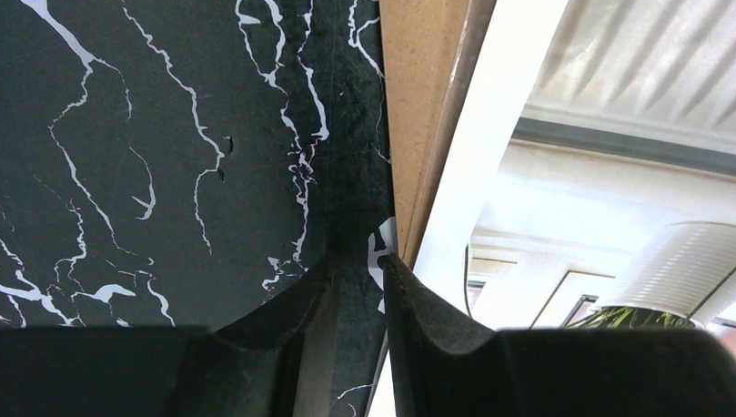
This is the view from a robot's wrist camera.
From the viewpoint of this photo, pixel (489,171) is 12.3 centimeters away.
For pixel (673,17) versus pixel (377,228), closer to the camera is pixel (673,17).
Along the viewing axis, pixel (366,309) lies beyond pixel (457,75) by 5.7 centimeters.
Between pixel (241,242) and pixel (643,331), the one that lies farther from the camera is pixel (241,242).
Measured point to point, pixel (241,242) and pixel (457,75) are 9.2 centimeters apart.
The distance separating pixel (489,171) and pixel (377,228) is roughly 4.4 centimeters.
